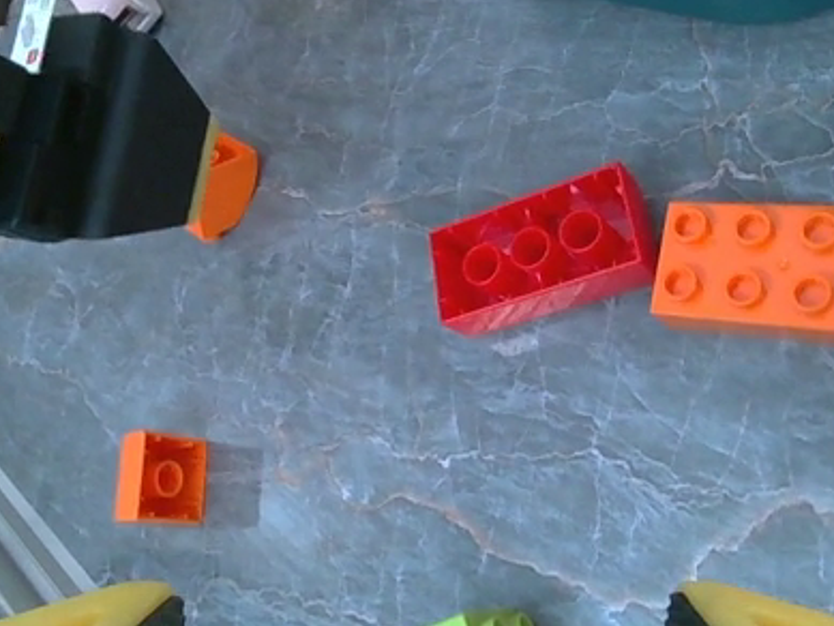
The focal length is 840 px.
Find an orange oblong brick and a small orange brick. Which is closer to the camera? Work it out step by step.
Orange oblong brick: pixel (747, 269), depth ≈ 21.1 cm
Small orange brick: pixel (161, 483), depth ≈ 31.0 cm
Compare the depths: 21.1 < 31.0
Answer: orange oblong brick
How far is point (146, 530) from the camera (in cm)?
33.0
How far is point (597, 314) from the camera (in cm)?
25.2
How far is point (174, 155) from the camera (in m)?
0.245
